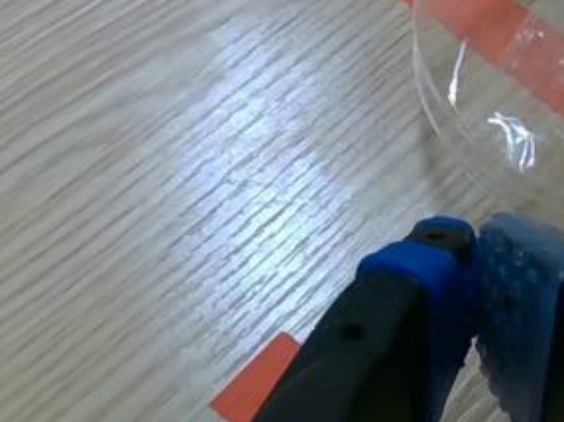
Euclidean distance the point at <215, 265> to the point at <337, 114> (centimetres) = 5
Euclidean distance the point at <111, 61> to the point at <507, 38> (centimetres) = 10
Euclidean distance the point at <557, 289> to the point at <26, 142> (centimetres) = 13
